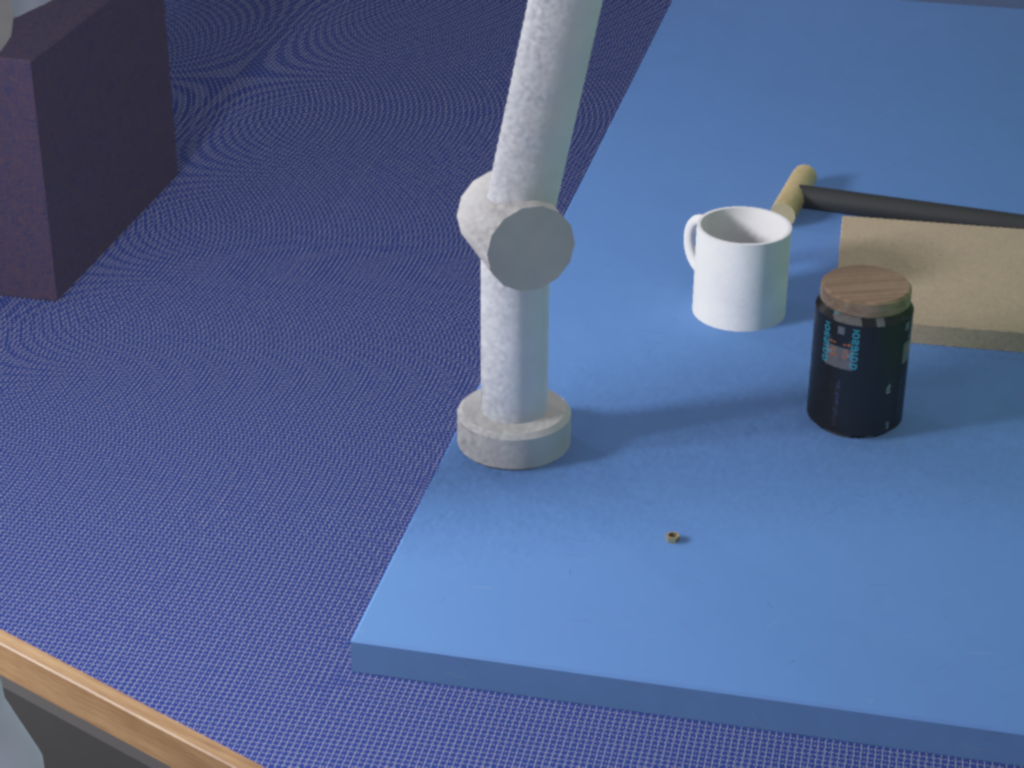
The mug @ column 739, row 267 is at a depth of 186 centimeters.
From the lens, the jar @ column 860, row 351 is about 167 centimeters away.
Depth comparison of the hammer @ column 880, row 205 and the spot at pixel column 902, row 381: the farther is the hammer @ column 880, row 205.
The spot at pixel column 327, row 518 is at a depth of 298 centimeters.
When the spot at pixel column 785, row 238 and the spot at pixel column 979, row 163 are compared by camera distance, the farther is the spot at pixel column 979, row 163.
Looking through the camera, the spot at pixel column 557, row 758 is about 250 centimeters away.
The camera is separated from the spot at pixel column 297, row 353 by 343 centimeters.
